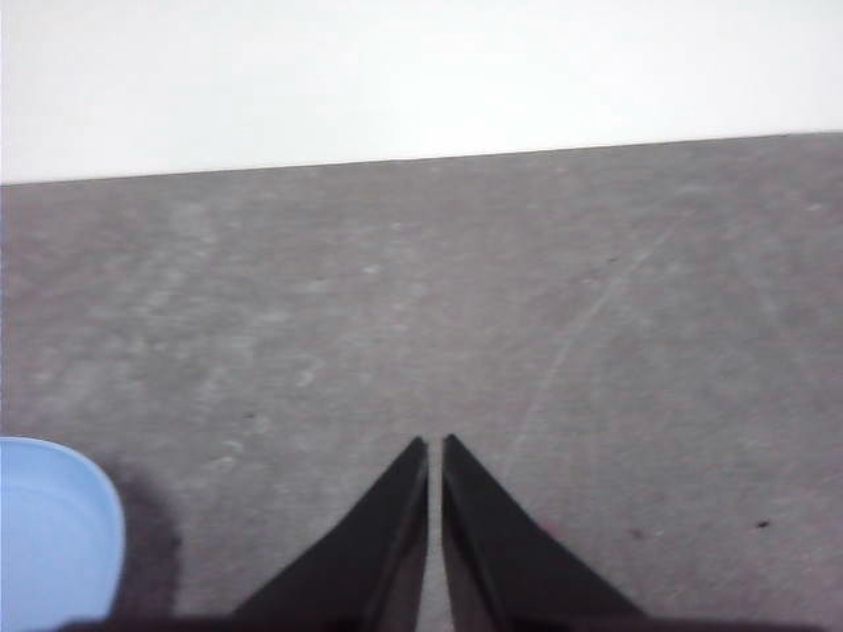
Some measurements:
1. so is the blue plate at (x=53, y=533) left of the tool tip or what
yep
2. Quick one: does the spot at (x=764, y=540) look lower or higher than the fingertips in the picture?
In the picture, the spot at (x=764, y=540) appears lower than the fingertips.
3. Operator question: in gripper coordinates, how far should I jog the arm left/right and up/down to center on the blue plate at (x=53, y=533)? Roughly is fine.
The gripper should go 0.17 m left and 0.11 m down.
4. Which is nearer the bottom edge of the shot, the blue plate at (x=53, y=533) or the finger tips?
The blue plate at (x=53, y=533) is nearer the bottom of the shot than the finger tips.
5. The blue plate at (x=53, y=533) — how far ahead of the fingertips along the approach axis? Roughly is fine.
That'd be 0.10 m.
